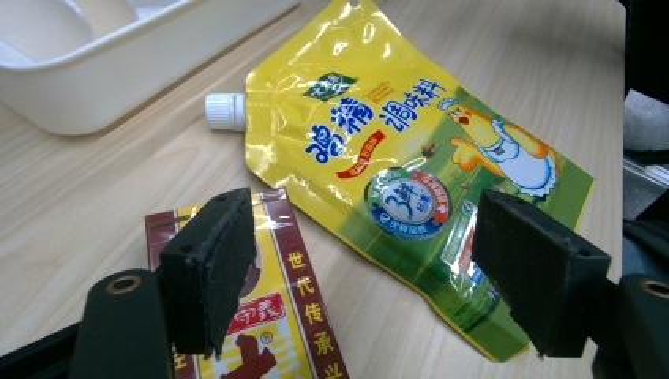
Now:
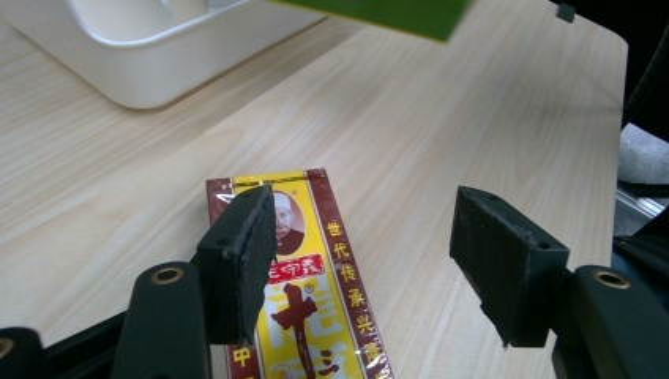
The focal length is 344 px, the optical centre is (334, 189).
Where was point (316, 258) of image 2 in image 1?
[275, 298]
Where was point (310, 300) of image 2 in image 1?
[267, 353]
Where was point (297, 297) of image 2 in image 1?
[252, 350]
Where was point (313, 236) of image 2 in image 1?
[271, 271]
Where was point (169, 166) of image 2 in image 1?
[113, 198]
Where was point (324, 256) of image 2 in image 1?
[284, 295]
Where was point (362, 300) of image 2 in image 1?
[330, 346]
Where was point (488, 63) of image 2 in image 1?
[473, 44]
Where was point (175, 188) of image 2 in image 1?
[121, 223]
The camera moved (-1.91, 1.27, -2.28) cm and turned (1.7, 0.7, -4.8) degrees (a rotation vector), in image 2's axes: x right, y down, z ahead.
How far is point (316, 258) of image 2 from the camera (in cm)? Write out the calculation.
Match in image 1: (275, 298)
Lens distortion: small
With the camera's turn undone = (275, 298) rotated by (-1.7, -0.7, 4.8) degrees = (261, 304)
Parallax in x = 261 − 316 = -55 px
Pixels from centre = 261 − 334 = -73 px
Depth = (focal length × move right − pixels from centre × move ahead) ÷ parallax = (344 × (-1.91) − (-73) × (-2.28)) ÷ (-55) = (-657.04 − 166.44) ÷ (-55) = -823.48 ÷ (-55) = 15.0 cm
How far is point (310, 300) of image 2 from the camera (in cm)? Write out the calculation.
Match in image 1: (267, 353)
Lens distortion: small
With the camera's turn undone = (267, 353) rotated by (-1.7, -0.7, 4.8) degrees = (247, 360)
Parallax in x = 247 − 310 = -63 px
Pixels from centre = 247 − 334 = -87 px
Depth = (focal length × move right − pixels from centre × move ahead) ÷ parallax = (344 × (-1.91) − (-87) × (-2.28)) ÷ (-63) = (-657.04 − 198.36) ÷ (-63) = -855.4 ÷ (-63) = 13.6 cm
